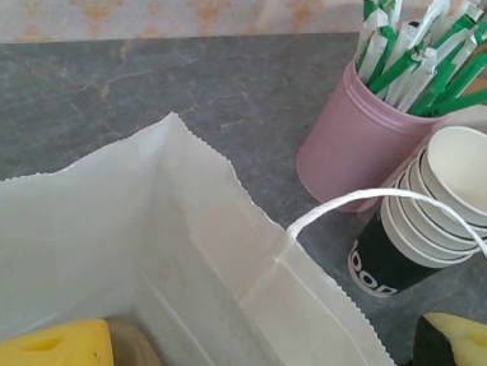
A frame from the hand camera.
To put the white paper bag at (148, 232) dead centre, is aiming the camera a bit more to the left the correct fix? Answer in JSON. Answer: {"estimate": "yes"}
As a diptych made by cutting this image in two, which panel omits the part of the white paper bag at (148, 232), right or left? Answer in JSON. Answer: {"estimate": "right"}
